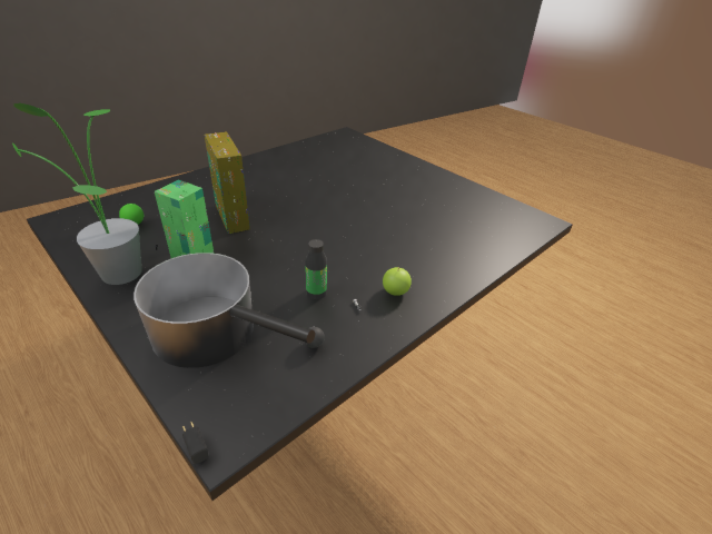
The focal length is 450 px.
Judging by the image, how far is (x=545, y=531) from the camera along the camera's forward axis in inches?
57.25

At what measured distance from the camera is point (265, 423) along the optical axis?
728 millimetres

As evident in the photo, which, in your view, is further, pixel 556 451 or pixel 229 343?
pixel 556 451

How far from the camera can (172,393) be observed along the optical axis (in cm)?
76.6

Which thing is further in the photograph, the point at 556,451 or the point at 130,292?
the point at 556,451

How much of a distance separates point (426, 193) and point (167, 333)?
0.897 metres

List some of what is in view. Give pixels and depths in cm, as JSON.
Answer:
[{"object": "bottle", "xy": [316, 270], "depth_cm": 92.6}, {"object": "box", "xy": [184, 218], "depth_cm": 93.1}, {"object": "pot", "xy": [200, 298], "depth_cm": 95.3}]

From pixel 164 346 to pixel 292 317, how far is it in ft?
0.820

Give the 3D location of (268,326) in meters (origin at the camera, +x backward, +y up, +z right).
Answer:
(-0.732, -0.097, -0.142)

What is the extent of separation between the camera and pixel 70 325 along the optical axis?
81.89 inches

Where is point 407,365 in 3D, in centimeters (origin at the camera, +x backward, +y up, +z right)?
(-198.0, -43.4, 22.8)

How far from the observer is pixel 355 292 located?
0.999 metres

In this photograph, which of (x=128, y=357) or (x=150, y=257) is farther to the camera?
(x=150, y=257)

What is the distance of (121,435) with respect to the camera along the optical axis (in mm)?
1654

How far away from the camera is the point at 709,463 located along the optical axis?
5.481 feet

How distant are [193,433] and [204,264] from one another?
35.1 cm

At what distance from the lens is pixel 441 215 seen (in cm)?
128.6

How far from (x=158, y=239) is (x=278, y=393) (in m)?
0.579
